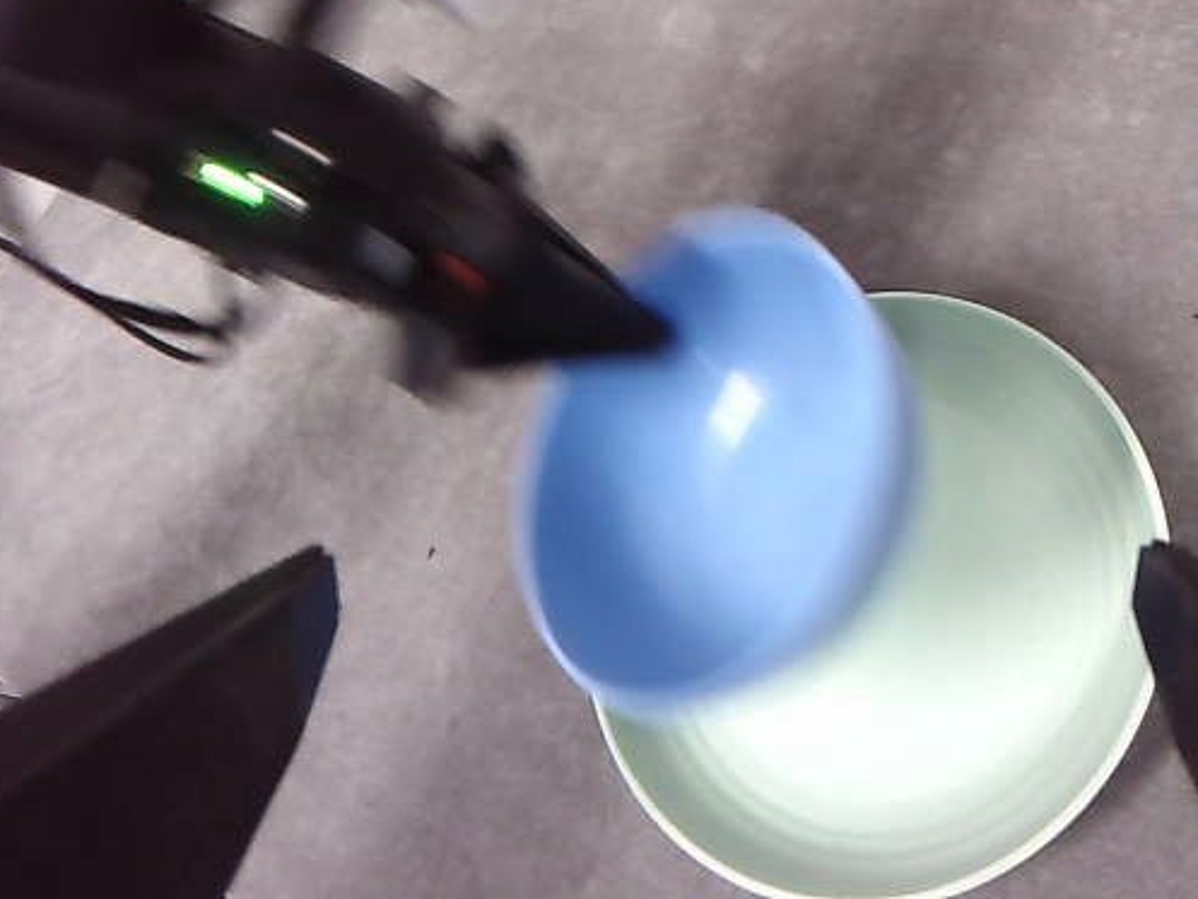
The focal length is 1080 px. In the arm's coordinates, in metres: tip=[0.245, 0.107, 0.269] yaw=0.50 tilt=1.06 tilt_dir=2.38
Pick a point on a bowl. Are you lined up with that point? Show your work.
Bowl: pixel (717, 451)
Spot straight below the gripper: (1148, 875)
Offset right in the image ≈ -0.093 m
Offset up in the image ≈ 0.113 m
Image right, in the arm's axes = (cos(yaw), sin(yaw)) = (cos(0.50), sin(0.50)) = (0.878, 0.479)
Image up, in the arm's axes = (-sin(yaw), cos(yaw)) = (-0.479, 0.878)
Move = offset right × image right + offset up × image up = -0.093 × (0.878, 0.479) + 0.113 × (-0.479, 0.878) = (-0.136, 0.055) m
Target = tip + move = (0.245, 0.107) + (-0.136, 0.055) = (0.109, 0.162) m
Length of the move = √((-0.136)² + 0.055²) = 0.147 m
Lined up (within 0.02 m)? 0.147 ≥ 0.02, so no
